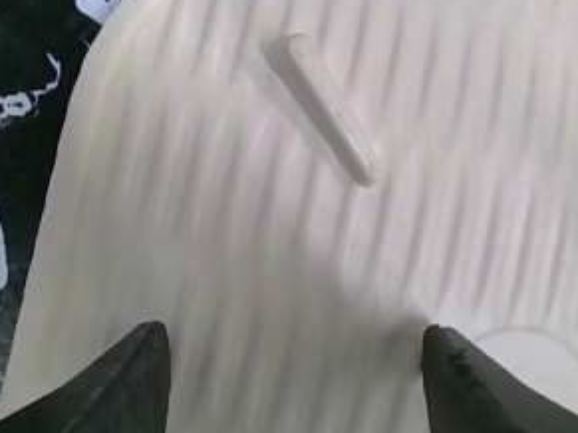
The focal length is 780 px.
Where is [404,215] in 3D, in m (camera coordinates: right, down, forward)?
(0.024, 0.000, 0.162)

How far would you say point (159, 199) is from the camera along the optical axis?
160 mm

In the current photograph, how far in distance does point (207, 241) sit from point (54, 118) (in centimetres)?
4.2

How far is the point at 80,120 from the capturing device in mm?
160

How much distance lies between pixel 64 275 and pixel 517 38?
0.354 ft

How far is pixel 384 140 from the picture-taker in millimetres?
162

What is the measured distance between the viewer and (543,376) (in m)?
0.160

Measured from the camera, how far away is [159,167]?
16.0cm

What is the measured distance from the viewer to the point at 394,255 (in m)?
0.161

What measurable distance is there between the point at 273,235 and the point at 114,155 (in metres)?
0.036

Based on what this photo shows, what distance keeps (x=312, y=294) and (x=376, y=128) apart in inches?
1.46

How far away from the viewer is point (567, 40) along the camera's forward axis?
16.8 cm

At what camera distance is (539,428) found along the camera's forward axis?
93mm

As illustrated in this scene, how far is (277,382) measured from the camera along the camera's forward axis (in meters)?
0.159

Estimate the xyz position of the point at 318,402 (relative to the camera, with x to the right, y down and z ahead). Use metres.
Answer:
(0.006, 0.039, 0.159)

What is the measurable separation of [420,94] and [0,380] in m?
0.107

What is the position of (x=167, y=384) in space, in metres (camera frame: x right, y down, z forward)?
(-0.023, 0.032, 0.145)

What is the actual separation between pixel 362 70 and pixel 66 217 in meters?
0.068
